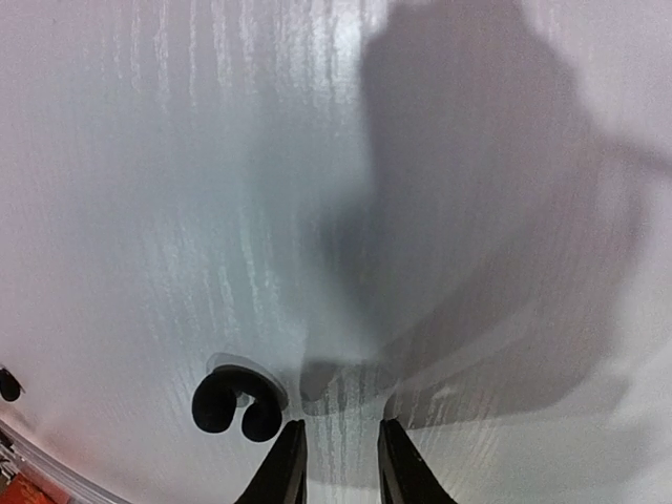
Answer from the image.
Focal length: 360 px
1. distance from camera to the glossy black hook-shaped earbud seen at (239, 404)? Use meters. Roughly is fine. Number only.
0.10
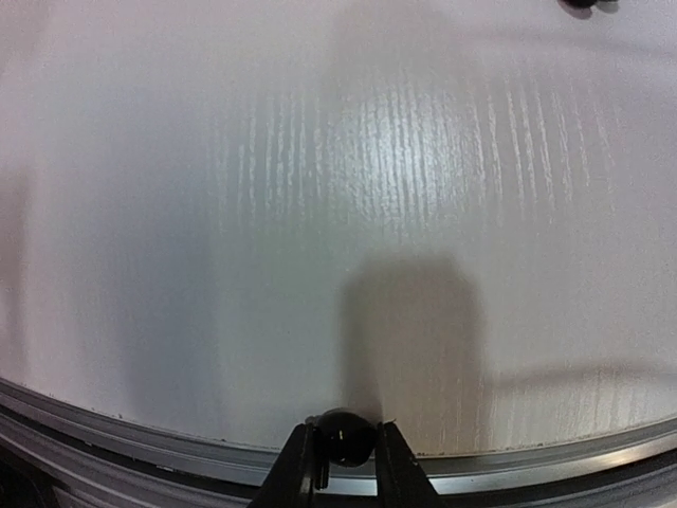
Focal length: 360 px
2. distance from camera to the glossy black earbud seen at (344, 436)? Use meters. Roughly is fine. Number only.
0.09
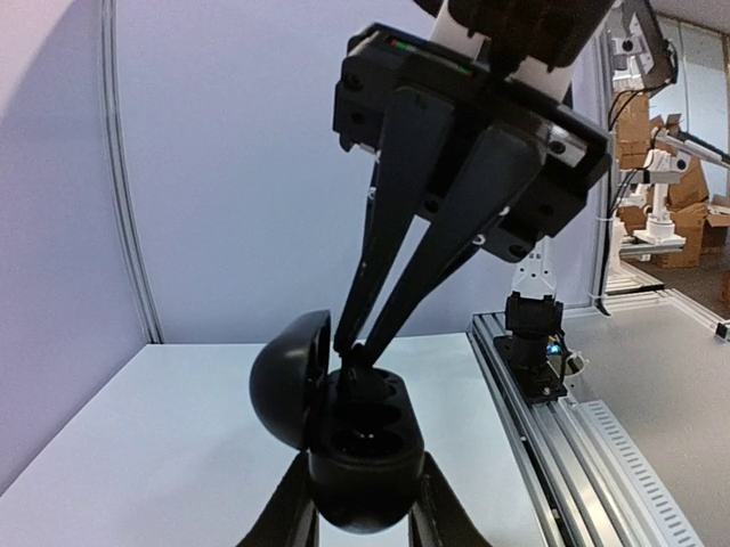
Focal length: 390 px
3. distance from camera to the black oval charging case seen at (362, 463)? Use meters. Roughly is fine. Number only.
0.07
